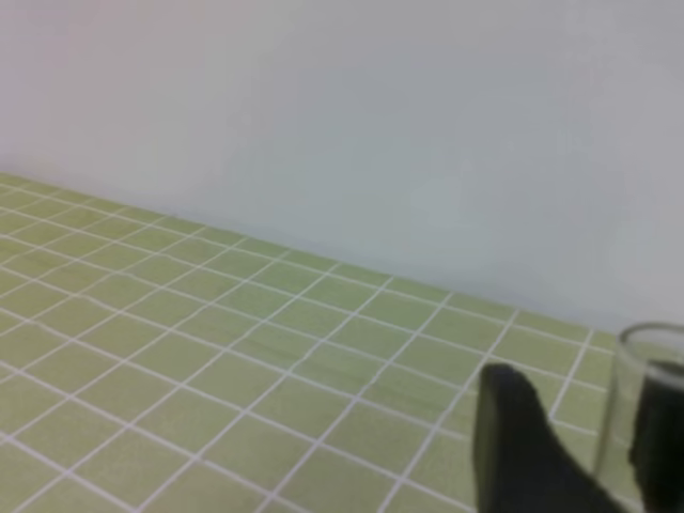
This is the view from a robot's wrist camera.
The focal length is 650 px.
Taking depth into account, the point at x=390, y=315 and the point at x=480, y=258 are 7.6 centimetres apart.
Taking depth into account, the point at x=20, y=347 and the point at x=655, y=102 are 40.3 centimetres apart.
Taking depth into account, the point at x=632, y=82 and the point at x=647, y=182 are 5.7 centimetres apart.
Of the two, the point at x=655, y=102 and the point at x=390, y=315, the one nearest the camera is the point at x=655, y=102.
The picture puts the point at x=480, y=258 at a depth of 45.4 centimetres.
